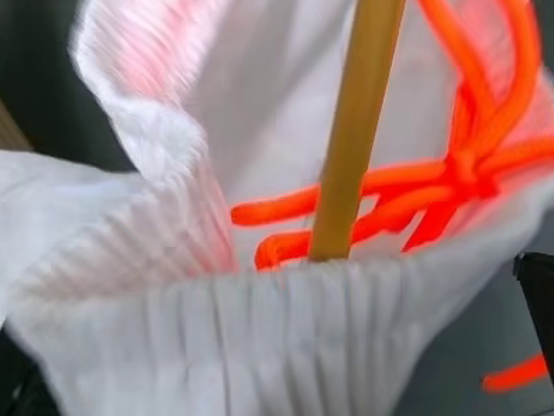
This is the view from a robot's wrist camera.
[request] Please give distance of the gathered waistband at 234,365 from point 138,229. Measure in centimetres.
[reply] Best guess: 2.2cm.
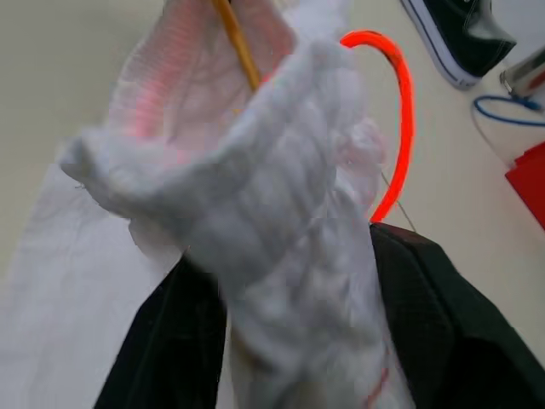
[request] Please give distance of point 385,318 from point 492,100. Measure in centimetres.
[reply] Best guess: 53.8cm.
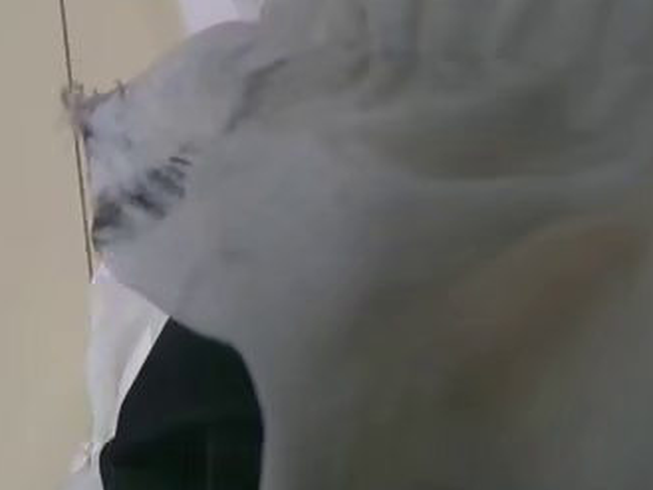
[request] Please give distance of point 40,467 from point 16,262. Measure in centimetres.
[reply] Best guess: 8.3cm.
